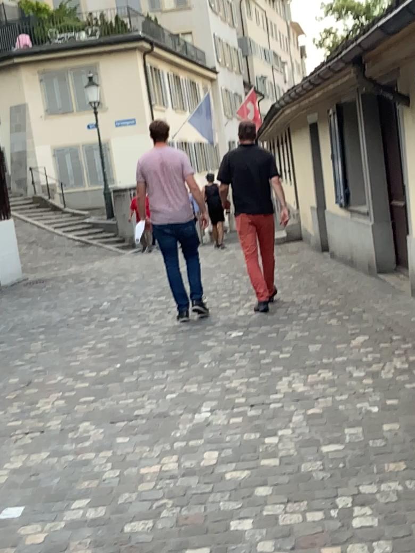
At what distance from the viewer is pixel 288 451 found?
3.94 metres

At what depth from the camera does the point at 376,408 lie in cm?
440

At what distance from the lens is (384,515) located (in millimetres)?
3143

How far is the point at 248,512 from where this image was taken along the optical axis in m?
3.36

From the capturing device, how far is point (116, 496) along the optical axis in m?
3.71
